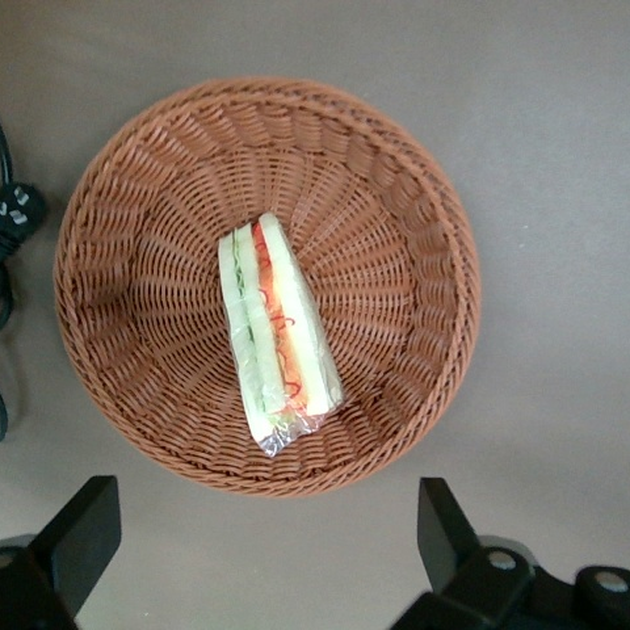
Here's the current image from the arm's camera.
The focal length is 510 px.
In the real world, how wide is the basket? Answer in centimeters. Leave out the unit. 28.8
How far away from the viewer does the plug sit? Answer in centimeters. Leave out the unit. 35.9
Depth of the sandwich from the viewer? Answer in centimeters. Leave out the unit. 31.0
